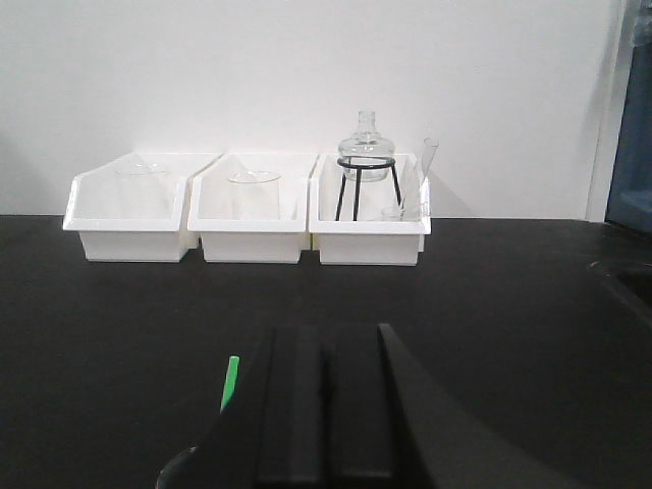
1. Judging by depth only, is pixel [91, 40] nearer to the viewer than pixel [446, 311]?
No.
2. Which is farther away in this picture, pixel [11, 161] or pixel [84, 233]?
Pixel [11, 161].
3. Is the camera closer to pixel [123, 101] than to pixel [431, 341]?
No.
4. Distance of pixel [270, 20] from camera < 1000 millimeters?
Yes.
